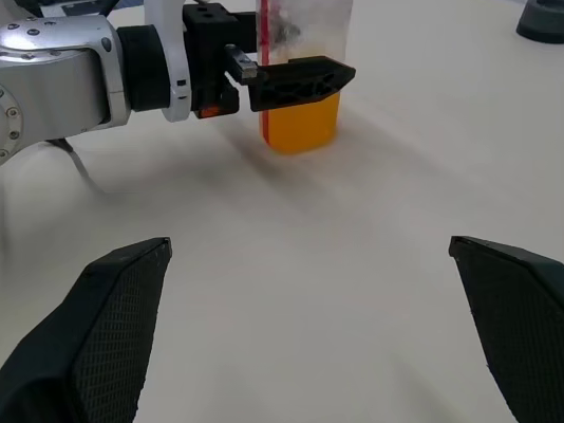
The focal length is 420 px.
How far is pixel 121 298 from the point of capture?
7.2cm

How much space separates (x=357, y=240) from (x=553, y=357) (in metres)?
0.185

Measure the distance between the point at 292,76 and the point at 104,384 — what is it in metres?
0.221

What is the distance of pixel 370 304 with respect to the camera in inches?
8.62

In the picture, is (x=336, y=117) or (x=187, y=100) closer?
(x=187, y=100)

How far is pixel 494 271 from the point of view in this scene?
86 mm

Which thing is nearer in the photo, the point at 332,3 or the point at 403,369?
the point at 403,369

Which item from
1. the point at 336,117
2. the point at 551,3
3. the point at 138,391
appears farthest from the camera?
the point at 551,3

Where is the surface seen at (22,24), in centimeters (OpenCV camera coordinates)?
(-14.0, -10.1, 21.7)

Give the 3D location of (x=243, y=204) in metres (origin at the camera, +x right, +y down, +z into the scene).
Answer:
(-0.025, -0.005, 0.275)

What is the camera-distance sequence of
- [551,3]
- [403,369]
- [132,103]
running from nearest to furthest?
[403,369] < [132,103] < [551,3]

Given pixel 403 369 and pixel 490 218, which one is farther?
pixel 490 218

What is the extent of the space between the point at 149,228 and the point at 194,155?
80mm

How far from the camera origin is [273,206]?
0.274m

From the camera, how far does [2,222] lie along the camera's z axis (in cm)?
26.0

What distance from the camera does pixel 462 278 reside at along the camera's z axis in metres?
0.101

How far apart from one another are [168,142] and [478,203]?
0.759ft

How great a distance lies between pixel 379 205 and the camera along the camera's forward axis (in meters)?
0.276

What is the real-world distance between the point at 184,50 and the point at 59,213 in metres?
0.133

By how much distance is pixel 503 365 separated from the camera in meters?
0.082

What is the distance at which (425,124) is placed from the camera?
0.351m

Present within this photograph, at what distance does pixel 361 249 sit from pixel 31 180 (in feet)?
0.773

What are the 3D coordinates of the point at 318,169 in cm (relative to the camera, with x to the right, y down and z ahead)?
(2.6, -3.0, 30.4)
